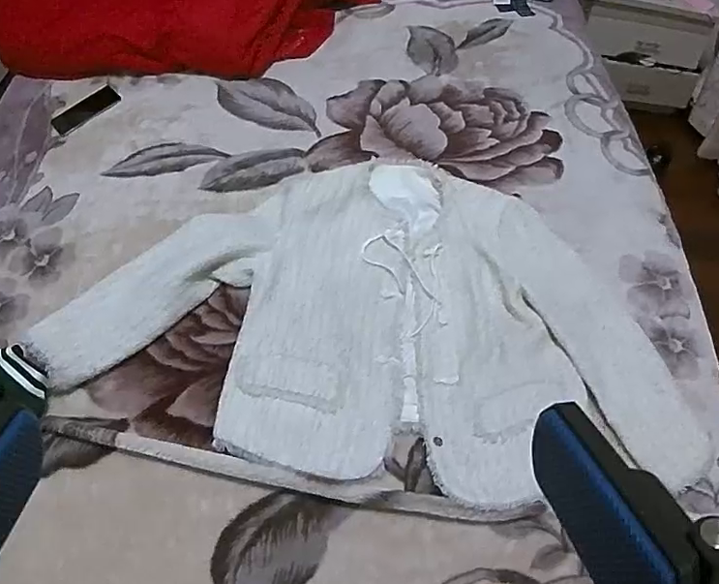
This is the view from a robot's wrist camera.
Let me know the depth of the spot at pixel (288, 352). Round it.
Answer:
Roughly 79 cm.
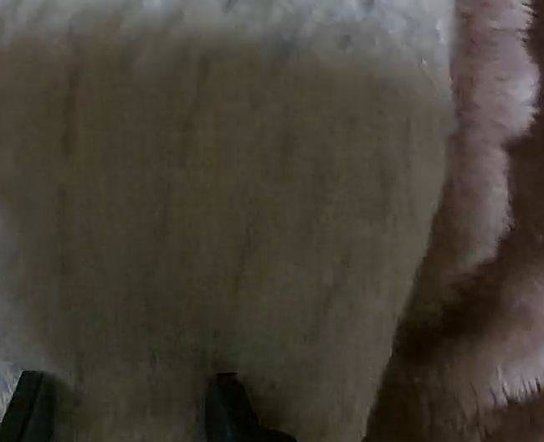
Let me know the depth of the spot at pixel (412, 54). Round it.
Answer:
Roughly 10 cm.
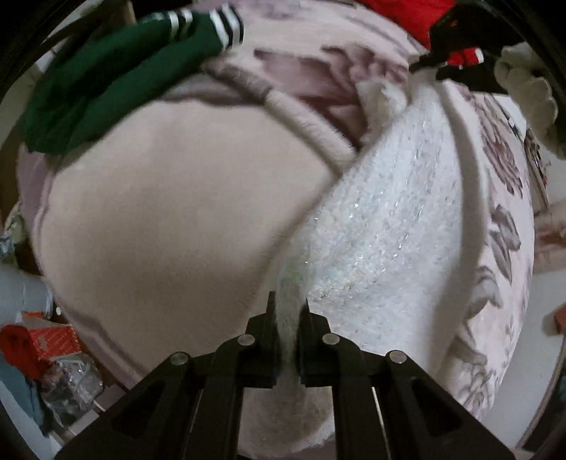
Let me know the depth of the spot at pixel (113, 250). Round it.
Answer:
Roughly 20 cm.
